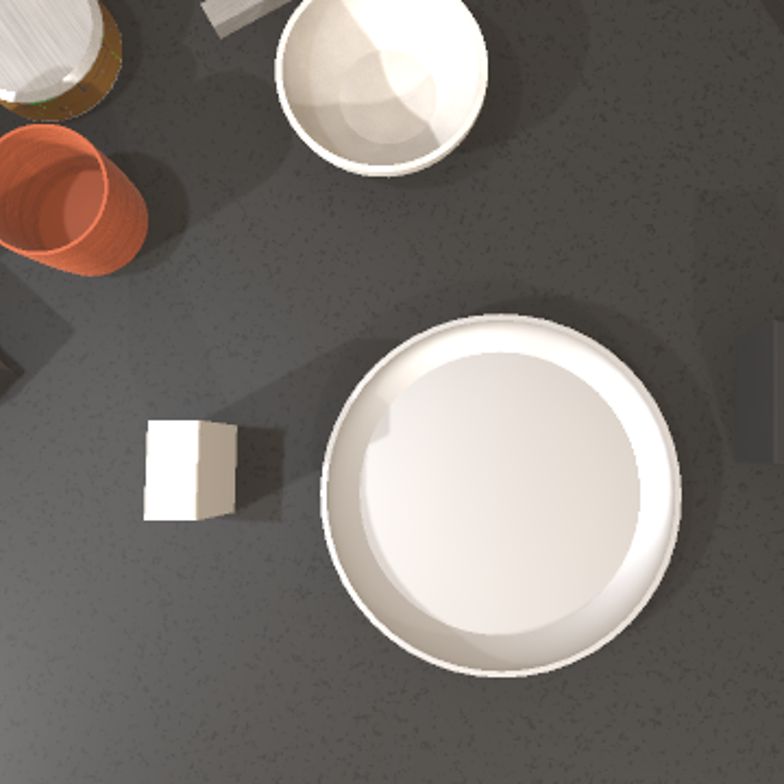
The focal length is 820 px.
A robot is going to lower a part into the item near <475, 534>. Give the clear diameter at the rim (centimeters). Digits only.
19.6
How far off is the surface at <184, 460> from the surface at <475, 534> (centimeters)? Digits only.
16.5
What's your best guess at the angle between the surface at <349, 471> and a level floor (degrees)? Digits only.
30
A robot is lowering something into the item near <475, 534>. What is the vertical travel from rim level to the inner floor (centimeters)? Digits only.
1.4
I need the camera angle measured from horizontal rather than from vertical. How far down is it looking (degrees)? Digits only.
83
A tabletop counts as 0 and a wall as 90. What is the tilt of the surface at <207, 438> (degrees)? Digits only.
89
